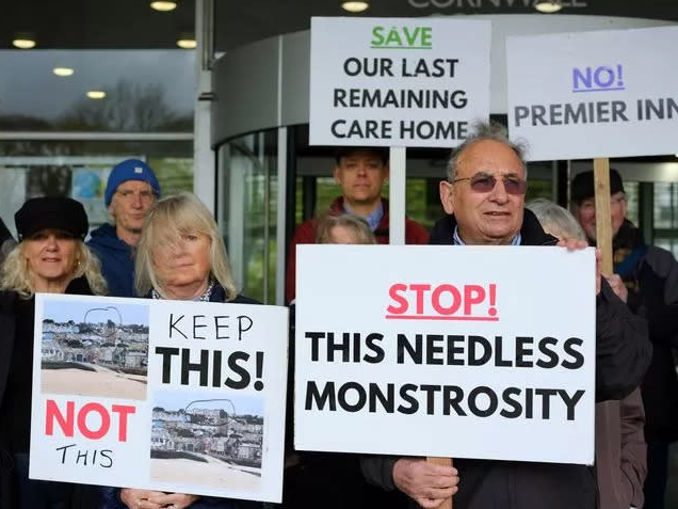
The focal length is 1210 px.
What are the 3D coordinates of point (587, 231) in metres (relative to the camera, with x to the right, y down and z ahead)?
(1.15, -0.11, 5.61)

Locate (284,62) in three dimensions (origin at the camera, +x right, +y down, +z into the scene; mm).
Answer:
(-320, -1117, 7036)

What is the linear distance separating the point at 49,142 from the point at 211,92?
134 cm

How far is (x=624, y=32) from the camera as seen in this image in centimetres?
439

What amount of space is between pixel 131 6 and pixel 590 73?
4690 mm

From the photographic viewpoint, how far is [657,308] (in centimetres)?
547

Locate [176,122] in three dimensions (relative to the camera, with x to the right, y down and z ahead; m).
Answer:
(-1.13, -0.92, 8.38)

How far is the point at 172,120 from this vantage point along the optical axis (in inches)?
330

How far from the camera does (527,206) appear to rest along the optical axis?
4001 millimetres

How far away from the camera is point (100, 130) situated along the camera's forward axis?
8429mm

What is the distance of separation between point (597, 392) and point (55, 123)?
5.98 meters

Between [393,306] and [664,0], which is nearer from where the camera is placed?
[393,306]

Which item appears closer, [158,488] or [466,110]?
[158,488]

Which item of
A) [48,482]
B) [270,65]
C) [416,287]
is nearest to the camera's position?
[416,287]

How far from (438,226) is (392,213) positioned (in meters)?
1.70

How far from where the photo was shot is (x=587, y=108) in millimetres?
4437

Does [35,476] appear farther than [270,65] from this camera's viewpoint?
No

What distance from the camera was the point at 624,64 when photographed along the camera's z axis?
437 cm

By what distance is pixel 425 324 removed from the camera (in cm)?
309

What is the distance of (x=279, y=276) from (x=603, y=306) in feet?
13.0

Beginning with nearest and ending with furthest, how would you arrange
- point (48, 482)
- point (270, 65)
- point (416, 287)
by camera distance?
point (416, 287), point (48, 482), point (270, 65)

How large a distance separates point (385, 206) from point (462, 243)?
2329 mm

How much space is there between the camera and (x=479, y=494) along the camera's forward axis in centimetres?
310
